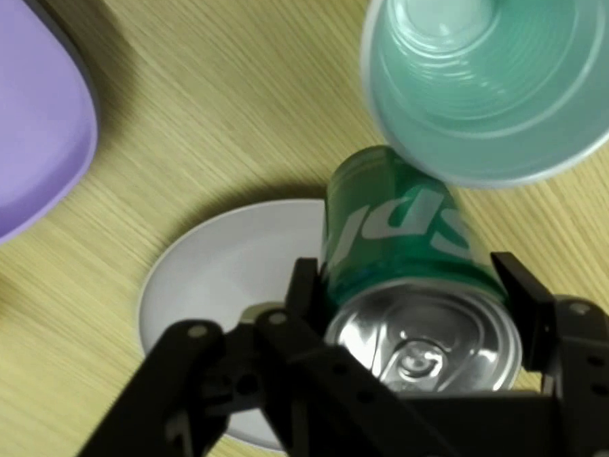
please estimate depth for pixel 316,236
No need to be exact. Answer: About 13 inches
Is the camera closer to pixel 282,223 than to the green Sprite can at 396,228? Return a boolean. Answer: False
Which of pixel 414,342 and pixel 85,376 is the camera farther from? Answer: Pixel 85,376
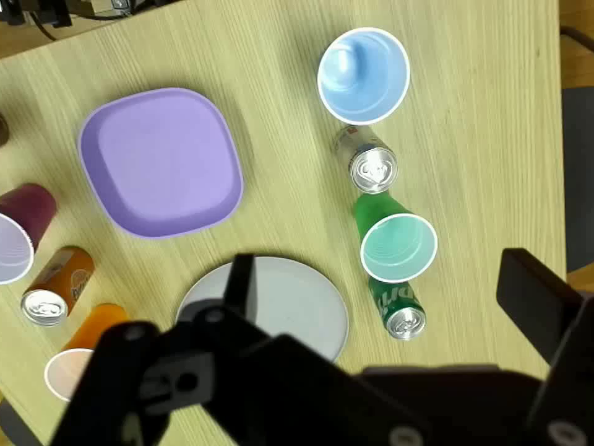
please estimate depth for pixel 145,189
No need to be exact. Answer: About 23 inches
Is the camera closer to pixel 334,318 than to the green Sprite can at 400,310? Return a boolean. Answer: False
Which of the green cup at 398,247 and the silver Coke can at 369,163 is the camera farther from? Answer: The green cup
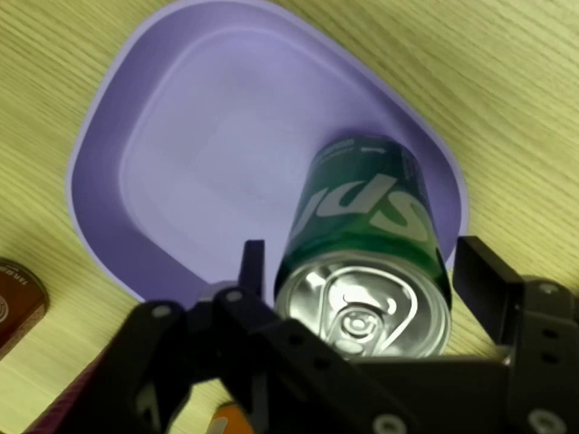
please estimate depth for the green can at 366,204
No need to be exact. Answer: About 6 inches
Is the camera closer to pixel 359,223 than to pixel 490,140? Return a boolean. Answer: True
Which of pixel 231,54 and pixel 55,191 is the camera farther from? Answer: Pixel 55,191
